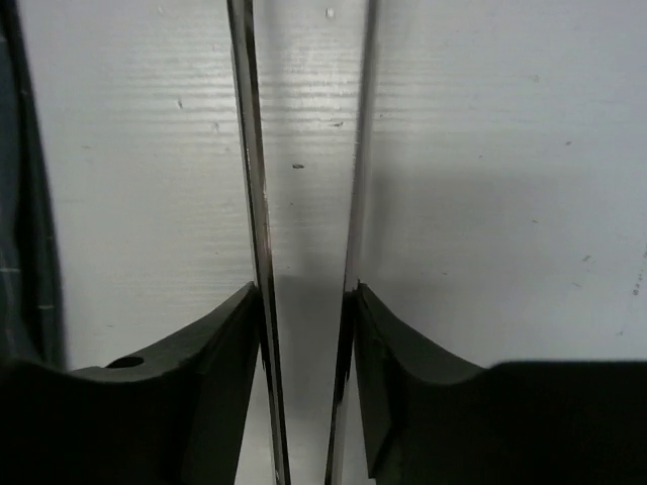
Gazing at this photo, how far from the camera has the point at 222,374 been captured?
0.088 meters

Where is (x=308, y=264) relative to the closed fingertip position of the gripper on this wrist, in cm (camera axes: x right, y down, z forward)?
(0.0, -1.0, 1.2)

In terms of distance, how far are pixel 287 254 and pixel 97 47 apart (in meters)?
0.105

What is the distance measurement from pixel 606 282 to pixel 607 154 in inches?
1.99

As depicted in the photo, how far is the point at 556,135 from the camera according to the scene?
145 millimetres

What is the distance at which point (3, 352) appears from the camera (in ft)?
0.536

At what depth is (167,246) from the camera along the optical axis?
0.163 meters

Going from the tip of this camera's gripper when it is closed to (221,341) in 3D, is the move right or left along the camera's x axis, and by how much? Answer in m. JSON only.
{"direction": "left", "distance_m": 0.017}

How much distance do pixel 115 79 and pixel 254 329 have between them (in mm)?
109

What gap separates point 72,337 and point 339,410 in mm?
124

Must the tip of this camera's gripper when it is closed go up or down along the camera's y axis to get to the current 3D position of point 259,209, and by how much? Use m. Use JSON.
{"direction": "up", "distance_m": 0.032}

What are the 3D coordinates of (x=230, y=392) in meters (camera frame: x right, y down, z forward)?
(-0.023, 0.035, 0.096)

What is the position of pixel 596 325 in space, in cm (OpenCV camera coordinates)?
(11.2, 3.2, 16.1)

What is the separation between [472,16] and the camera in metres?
0.137

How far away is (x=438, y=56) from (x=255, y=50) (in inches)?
2.60

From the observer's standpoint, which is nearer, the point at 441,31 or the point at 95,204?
the point at 441,31

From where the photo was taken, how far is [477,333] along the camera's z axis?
0.165 meters

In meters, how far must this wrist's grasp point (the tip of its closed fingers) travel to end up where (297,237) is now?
0.024

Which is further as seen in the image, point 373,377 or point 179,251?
point 179,251

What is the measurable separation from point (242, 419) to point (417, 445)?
0.067 metres

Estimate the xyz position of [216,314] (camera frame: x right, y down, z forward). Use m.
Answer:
(-0.029, 0.018, 0.109)

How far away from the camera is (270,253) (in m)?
0.162

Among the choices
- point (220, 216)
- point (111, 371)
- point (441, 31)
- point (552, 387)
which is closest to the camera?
point (552, 387)

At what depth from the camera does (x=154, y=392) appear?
5.3 cm

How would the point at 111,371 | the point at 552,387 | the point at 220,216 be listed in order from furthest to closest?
the point at 220,216
the point at 111,371
the point at 552,387

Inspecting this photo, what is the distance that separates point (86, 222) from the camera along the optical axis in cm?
16.2

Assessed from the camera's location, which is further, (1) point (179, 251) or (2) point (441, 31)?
(1) point (179, 251)
